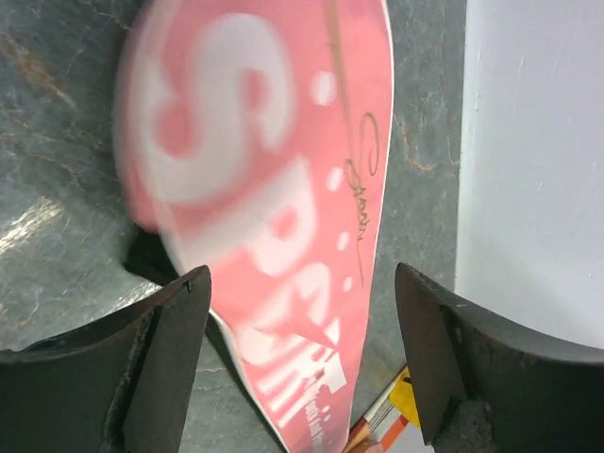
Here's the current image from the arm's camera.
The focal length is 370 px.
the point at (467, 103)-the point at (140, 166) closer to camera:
point at (140, 166)
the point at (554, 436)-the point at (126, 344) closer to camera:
point at (554, 436)
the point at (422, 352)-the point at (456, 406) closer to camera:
point at (456, 406)
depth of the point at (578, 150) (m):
0.43
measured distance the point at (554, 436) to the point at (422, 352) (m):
0.06
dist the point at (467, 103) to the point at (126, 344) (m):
0.50
